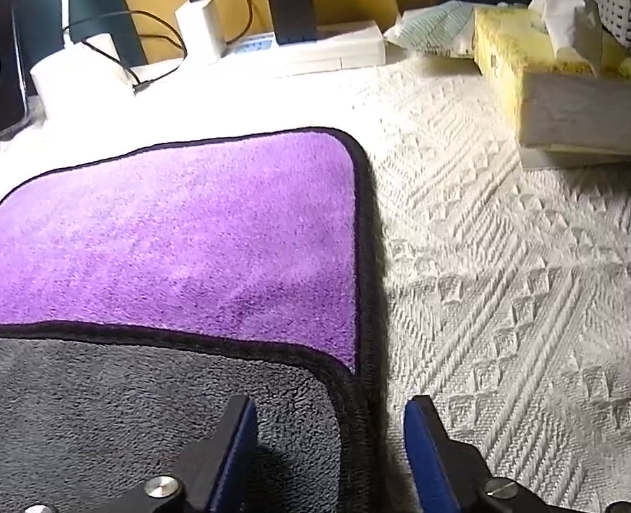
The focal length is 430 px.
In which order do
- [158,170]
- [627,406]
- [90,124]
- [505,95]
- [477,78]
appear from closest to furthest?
[627,406]
[505,95]
[158,170]
[477,78]
[90,124]

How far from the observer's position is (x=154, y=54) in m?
0.443

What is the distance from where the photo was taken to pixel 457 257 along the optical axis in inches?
7.42

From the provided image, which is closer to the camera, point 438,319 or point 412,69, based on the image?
point 438,319

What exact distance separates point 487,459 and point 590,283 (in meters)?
0.097

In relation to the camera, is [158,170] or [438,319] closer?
[438,319]

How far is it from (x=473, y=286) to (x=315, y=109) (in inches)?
7.59

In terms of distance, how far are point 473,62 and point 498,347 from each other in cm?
30.1

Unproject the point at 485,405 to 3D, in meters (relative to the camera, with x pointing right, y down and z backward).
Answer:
(0.060, 0.052, -0.137)

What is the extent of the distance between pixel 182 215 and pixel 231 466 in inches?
6.82

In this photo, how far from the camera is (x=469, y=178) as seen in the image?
0.228 metres

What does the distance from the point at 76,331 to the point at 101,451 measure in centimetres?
6.8

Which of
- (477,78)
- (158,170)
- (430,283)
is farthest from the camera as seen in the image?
(477,78)

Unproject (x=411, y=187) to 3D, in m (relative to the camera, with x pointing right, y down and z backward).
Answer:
(0.052, -0.038, -0.229)

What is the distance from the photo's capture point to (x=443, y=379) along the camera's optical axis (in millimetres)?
148

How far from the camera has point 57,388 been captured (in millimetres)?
156

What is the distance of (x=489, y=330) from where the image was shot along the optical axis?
15.9 centimetres

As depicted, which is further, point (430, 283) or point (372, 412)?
point (430, 283)

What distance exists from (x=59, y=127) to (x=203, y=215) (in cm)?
26.8

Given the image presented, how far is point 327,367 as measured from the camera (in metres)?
0.148

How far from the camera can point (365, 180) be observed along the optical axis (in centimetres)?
23.4

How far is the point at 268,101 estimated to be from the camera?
0.332 meters

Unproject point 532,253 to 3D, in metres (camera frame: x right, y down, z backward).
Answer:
(0.101, -0.003, -0.183)
